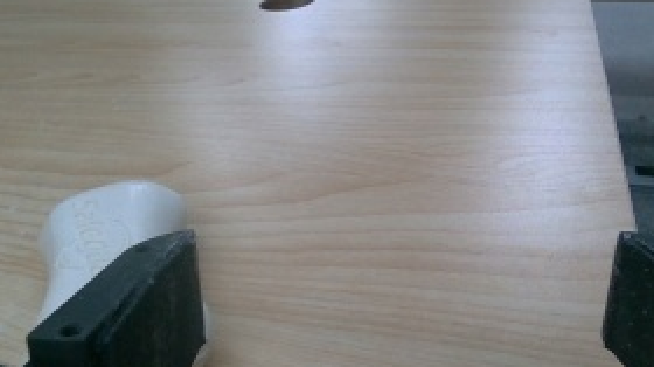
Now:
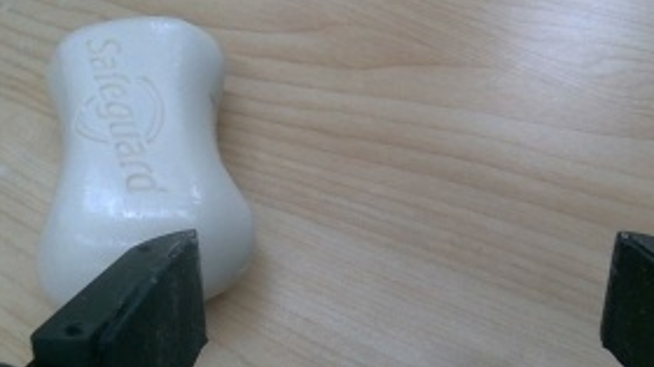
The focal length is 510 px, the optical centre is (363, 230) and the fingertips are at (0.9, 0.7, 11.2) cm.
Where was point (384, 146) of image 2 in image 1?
[328, 252]
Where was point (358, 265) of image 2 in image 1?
[314, 347]
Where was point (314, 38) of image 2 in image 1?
[264, 186]
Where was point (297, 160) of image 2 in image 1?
[254, 275]
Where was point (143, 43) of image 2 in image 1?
[116, 197]
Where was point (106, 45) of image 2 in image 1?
[86, 204]
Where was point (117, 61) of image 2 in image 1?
[95, 213]
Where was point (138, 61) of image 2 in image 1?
[112, 210]
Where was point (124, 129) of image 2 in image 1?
[99, 257]
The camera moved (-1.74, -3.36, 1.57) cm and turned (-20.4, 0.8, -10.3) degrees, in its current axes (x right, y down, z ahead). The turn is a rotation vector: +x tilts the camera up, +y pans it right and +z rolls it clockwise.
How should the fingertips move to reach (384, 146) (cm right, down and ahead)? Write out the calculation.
Same point in image 1: (328, 252)
Lens distortion: small
Corrected for the turn = (328, 252) rotated by (20.4, -0.8, 10.3) degrees = (332, 58)
Parallax in y = 58 - 146 = -88 px
Pixels from centre = 58 - 230 = -172 px
Depth = (focal length · move down - pixels from centre · move ahead) / parallax = (510 · (-3.36) - (-172) · 1.57) / (-88) = (-1713.6 - (-270.04)) / (-88) = -1443.56 / (-88) = 16.4 cm
Right of the camera = (x - centre x) · depth / focal length = (384 - 363) · 16.4 / 510 = 0.7 cm
Down from the camera = (y - centre y) · depth / focal length = (146 - 230) · 16.4 / 510 = -2.7 cm
Offset = (right, down, depth) - fingertips = (0.7, -2.7, 16.4) - (0.9, 0.7, 11.2) = (-0.2, -3.4, 5.2) cm
Would the fingertips close on that exact spot? no
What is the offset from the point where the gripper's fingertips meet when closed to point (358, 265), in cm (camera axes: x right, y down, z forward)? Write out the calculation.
Same point in image 1: (314, 347)
Lens distortion: small
Corrected for the turn = (314, 347) rotated by (20.4, -0.8, 10.3) degrees = (304, 153)
Parallax in y = 153 - 265 = -112 px
Pixels from centre = 153 - 230 = -77 px
Depth = (focal length · move down - pixels from centre · move ahead) / parallax = (510 · (-3.36) - (-77) · 1.57) / (-112) = (-1713.6 - (-120.89)) / (-112) = -1592.71 / (-112) = 14.2 cm
Right of the camera = (x - centre x) · depth / focal length = (358 - 363) · 14.2 / 510 = -0.1 cm
Down from the camera = (y - centre y) · depth / focal length = (265 - 230) · 14.2 / 510 = 1.0 cm
Offset = (right, down, depth) - fingertips = (-0.1, 1.0, 14.2) - (0.9, 0.7, 11.2) = (-1.0, 0.3, 3.0) cm
Would the fingertips close on that exact spot? no
